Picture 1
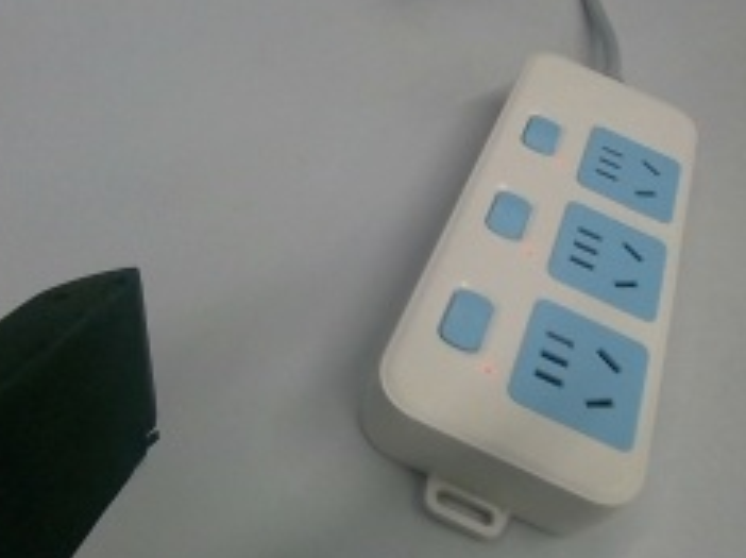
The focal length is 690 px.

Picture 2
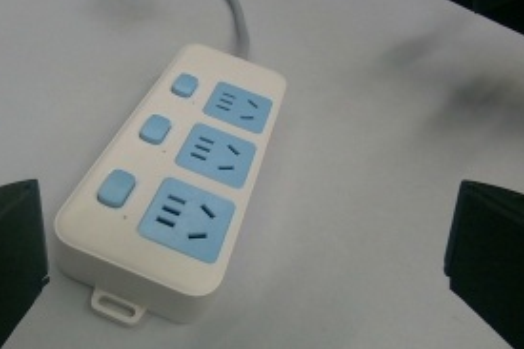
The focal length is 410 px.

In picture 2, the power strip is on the left.
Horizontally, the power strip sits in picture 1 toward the right.
